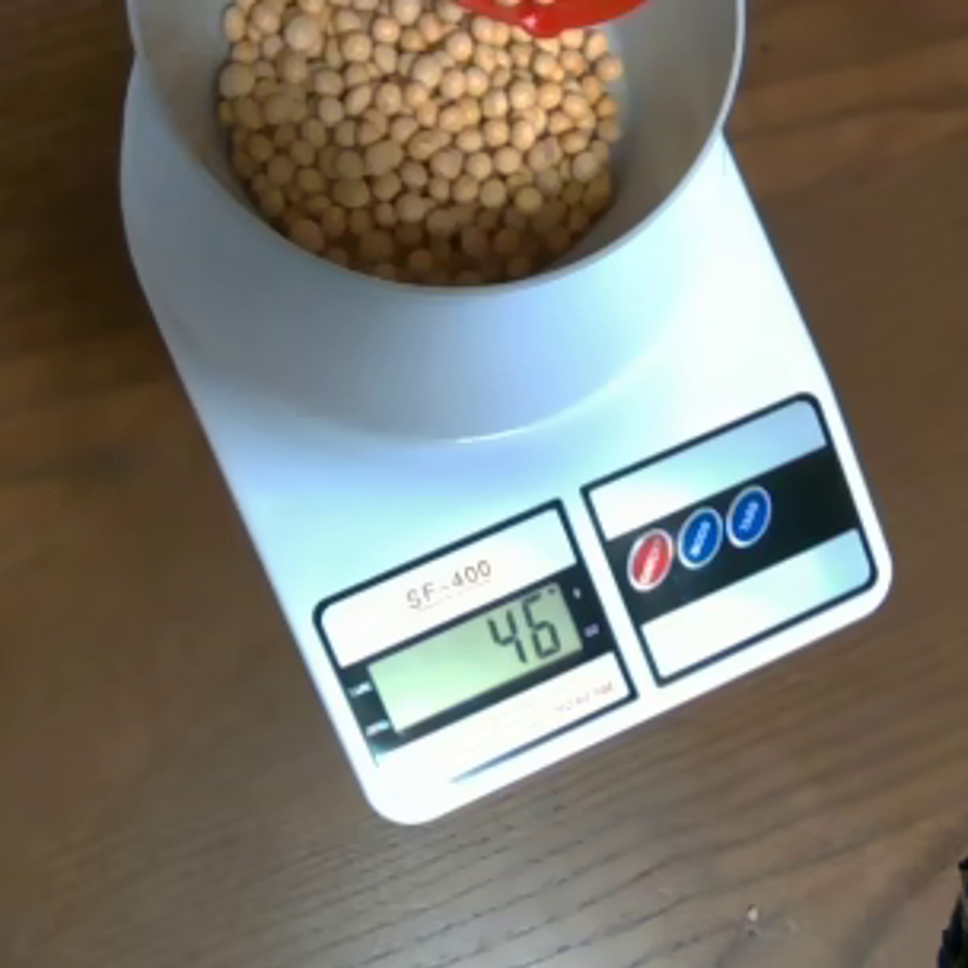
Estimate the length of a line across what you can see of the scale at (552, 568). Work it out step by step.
Real size ≈ 15.0 cm
Edges: (224, 469), (765, 236)
Apparent size = √((765 - 224)² + (469 - 236)²) = 589 px
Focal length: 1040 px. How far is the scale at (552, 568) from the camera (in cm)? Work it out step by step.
Distance from the camera = focal length · real size / apparent size = 1040 · 15.0 / 589 = 26.5 cm
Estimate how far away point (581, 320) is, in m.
0.234
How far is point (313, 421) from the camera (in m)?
0.249
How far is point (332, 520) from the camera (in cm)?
25.0
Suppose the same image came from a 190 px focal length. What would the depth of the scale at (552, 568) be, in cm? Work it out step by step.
Distance from the camera = focal length · real size / apparent size = 190 · 15.0 / 589 = 4.8 cm
